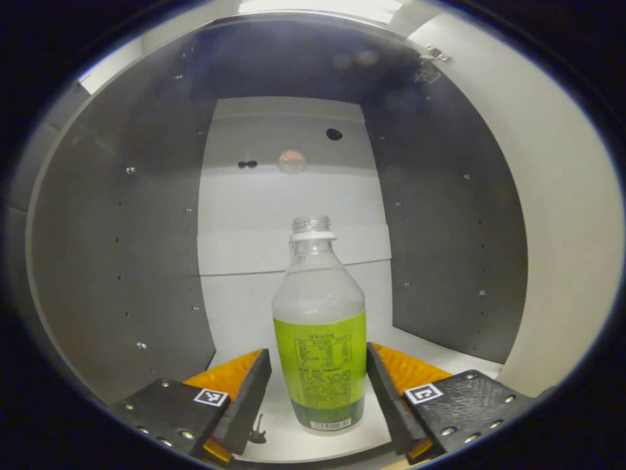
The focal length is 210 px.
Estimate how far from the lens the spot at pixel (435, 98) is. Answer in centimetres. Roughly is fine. Approximately 21cm
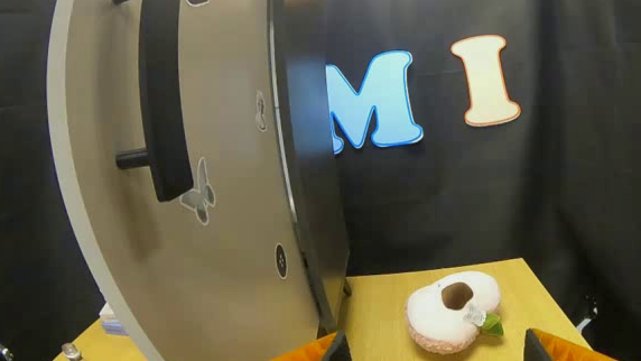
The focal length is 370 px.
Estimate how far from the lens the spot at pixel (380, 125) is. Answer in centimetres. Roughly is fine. Approximately 98cm
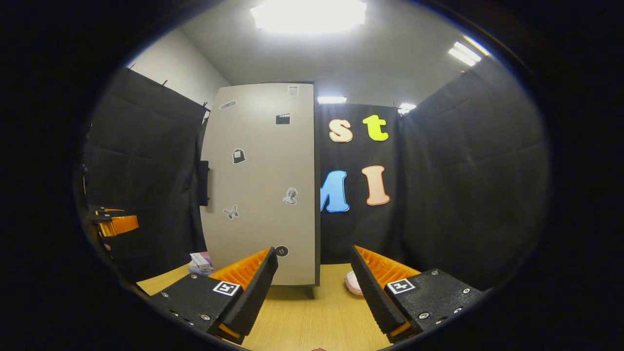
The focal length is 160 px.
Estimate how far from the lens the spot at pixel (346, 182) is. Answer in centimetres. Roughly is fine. Approximately 101cm
